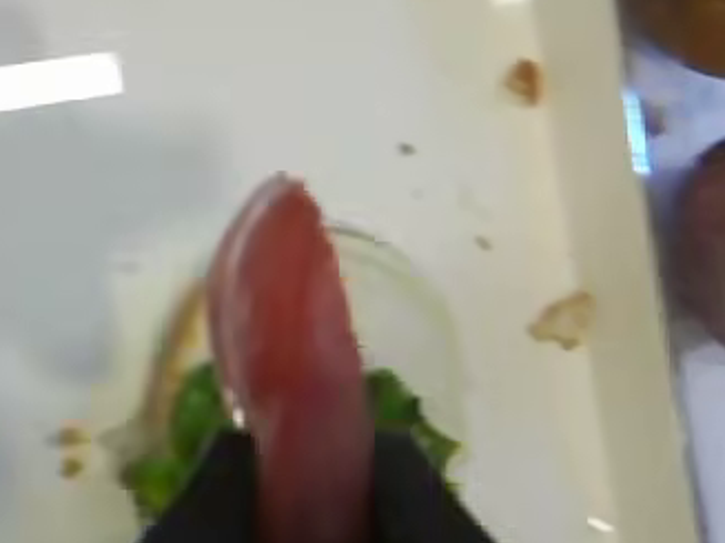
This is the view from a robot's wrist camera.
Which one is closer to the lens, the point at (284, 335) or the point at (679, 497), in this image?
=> the point at (284, 335)
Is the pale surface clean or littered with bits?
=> Littered with bits
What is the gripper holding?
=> A long red item
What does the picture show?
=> A blurry close-up of a long red item in front of a clear round dish with green leafy pieces, on a pale surface scattered with crumbs.
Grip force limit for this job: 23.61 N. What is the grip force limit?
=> 23.61 N
